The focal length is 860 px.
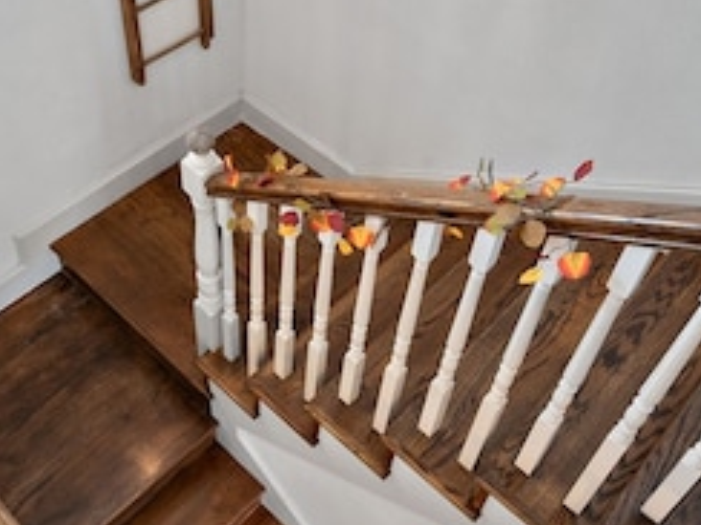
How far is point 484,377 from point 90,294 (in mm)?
2052

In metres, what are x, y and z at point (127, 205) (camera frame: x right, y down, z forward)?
(-1.03, -0.27, 3.89)

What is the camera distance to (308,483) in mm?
2981

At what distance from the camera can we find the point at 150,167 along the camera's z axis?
13.0 ft

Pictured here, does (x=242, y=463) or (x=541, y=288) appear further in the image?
(x=242, y=463)

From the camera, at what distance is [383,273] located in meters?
2.93

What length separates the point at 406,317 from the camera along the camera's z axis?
1.89 metres

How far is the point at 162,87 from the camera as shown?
3788 millimetres

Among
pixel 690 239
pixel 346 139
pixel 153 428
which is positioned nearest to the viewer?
pixel 690 239

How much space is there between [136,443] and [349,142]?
5.23ft

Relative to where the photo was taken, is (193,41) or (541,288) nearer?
(541,288)

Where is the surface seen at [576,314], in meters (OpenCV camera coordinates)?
(0.58, 0.13, 2.34)

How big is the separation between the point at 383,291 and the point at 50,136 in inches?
61.7

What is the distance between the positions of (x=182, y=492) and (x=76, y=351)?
731 millimetres

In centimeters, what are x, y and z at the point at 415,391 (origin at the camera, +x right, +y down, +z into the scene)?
(16, 33, 231)

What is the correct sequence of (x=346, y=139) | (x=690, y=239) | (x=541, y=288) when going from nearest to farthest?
(x=690, y=239), (x=541, y=288), (x=346, y=139)

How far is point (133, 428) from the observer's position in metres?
3.30

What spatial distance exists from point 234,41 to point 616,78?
77.6 inches

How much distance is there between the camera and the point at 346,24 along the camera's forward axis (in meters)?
3.47

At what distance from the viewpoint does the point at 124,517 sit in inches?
125

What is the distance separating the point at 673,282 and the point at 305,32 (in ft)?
6.49

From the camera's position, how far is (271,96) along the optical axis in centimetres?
413

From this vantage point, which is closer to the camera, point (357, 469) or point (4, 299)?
point (357, 469)
